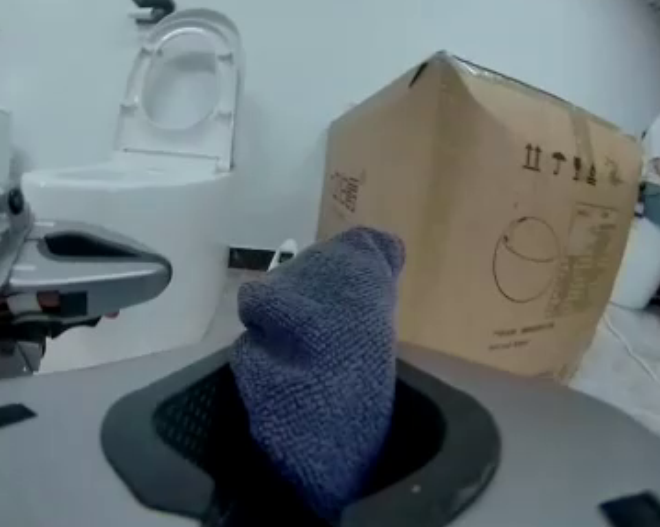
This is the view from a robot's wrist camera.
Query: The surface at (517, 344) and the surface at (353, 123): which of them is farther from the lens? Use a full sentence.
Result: Depth comparison of the surface at (517, 344) and the surface at (353, 123): the farther is the surface at (353, 123).
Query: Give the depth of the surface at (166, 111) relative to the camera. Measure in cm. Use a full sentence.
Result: The surface at (166, 111) lies at roughly 67.3 cm from the camera.
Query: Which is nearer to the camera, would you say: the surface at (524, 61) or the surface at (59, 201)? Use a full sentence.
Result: Looking at the surface at (524, 61) and the surface at (59, 201), the camera sits closer to the surface at (59, 201).
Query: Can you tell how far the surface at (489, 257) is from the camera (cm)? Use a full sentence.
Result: Seen from the camera, the surface at (489, 257) lies at a depth of 36.7 cm.
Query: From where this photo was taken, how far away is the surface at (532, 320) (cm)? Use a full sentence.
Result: The surface at (532, 320) sits 42.1 cm from the camera.
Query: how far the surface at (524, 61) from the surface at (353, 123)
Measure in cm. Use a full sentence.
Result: The estimated distance from the surface at (353, 123) to the surface at (524, 61) is 120.2 cm.
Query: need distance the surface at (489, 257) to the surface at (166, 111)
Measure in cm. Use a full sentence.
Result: A straight line from the surface at (489, 257) to the surface at (166, 111) would be 90.7 cm long.
